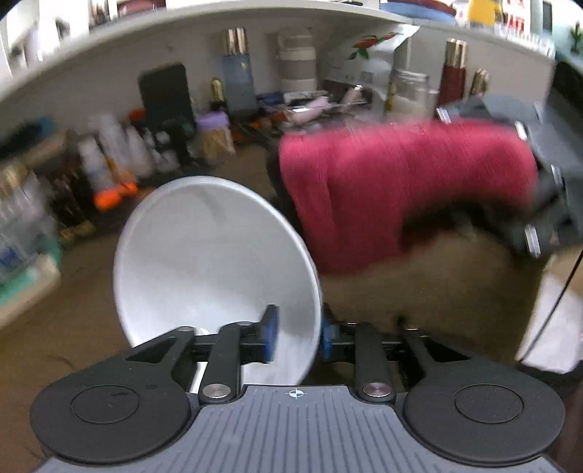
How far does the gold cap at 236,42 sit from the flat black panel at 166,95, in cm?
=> 19.1 cm
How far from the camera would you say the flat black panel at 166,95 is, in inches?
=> 11.0 in
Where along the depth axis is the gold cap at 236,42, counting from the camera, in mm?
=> 365 mm
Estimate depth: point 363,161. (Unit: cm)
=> 10.0 cm
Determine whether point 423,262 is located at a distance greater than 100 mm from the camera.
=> Yes
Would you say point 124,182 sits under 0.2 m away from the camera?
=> No
